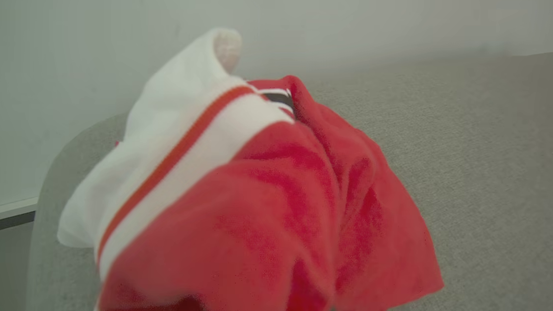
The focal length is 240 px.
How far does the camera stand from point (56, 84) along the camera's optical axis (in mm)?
294

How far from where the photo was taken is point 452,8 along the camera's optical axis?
0.39m

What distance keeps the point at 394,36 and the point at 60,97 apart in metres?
0.49

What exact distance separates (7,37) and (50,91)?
0.223 ft

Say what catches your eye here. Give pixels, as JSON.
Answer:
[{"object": "striped garment", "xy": [255, 200]}, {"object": "sofa", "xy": [502, 175]}]

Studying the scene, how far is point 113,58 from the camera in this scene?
0.30 m

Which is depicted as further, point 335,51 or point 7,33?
point 335,51

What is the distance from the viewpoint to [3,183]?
0.36 meters

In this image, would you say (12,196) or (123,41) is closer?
(123,41)

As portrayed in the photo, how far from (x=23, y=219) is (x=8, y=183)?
0.11 meters

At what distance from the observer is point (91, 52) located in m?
0.28

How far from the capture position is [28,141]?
0.34 m

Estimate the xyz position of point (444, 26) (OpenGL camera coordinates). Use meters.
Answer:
(0.278, 0.214, -0.411)

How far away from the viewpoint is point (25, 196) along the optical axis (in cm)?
39.6

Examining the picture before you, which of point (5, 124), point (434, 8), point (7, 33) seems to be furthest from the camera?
point (434, 8)

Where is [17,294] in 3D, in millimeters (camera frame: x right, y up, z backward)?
(-473, -251, -382)

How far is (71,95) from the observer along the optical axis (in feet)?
1.03

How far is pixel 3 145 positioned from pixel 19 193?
4.59 inches
